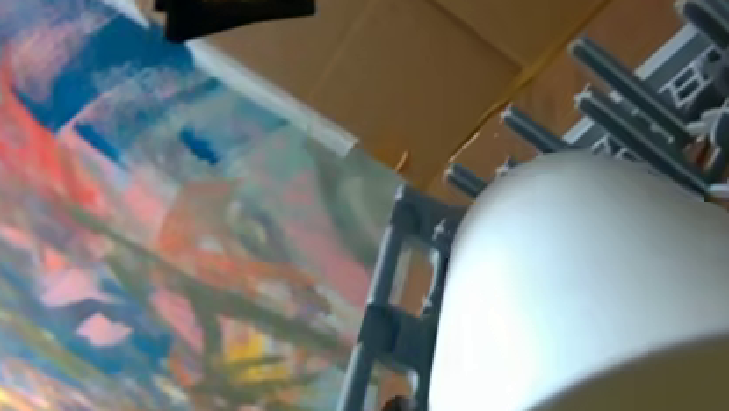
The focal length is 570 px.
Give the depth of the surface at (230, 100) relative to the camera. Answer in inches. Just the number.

29.4

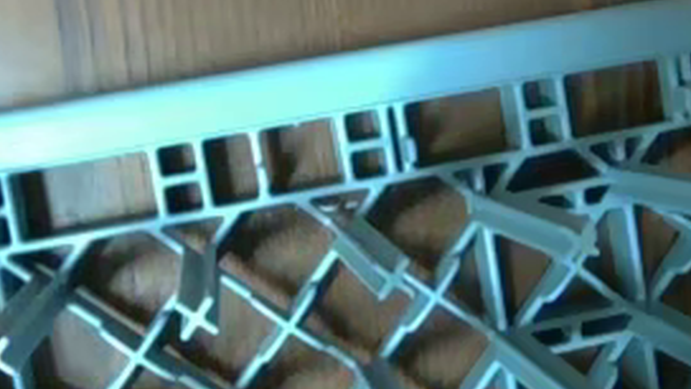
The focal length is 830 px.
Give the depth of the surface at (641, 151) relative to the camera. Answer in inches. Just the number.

12.6

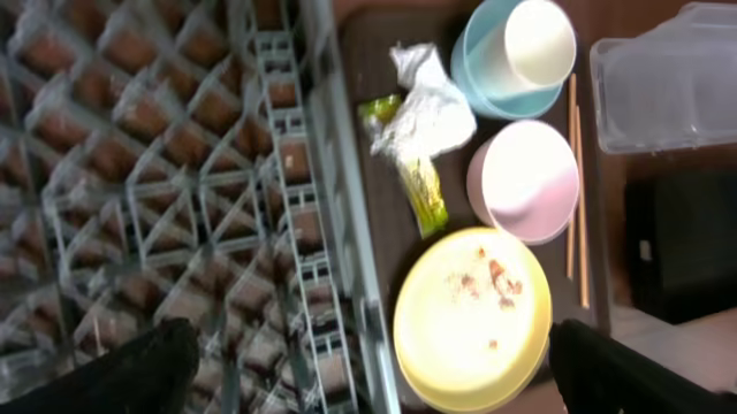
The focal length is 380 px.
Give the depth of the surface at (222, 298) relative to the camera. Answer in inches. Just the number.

12.3

